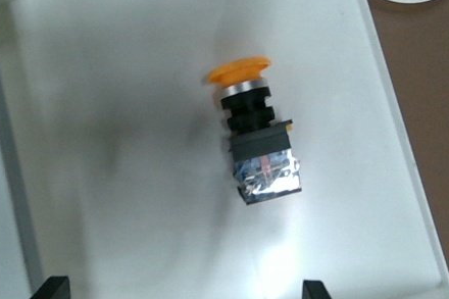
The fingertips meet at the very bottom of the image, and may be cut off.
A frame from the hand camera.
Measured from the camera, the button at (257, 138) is 22.5 centimetres away.
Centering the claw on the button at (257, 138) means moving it 3.5 centimetres right and 5.6 centimetres up.
